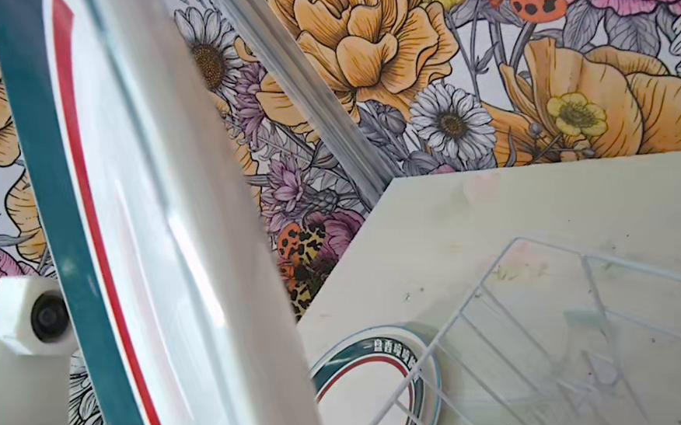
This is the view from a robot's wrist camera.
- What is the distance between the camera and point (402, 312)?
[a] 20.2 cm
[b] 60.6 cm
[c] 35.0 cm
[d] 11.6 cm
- [b]
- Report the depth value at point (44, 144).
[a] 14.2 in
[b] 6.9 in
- [b]
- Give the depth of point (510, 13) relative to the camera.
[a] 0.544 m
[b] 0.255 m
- [a]
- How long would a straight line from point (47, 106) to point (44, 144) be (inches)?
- 0.6 in
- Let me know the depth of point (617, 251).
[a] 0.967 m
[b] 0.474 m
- [b]
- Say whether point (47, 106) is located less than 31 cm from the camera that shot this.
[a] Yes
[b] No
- [a]
